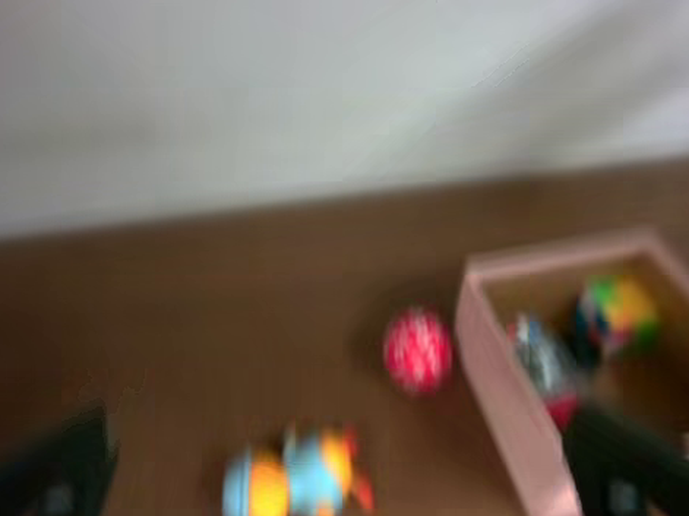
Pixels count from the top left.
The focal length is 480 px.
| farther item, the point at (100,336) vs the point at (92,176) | The point at (92,176). |
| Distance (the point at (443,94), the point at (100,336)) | 50 centimeters. |
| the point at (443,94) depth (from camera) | 60 centimeters. |
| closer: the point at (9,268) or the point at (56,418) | The point at (56,418). |
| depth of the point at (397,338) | 44 centimeters. |
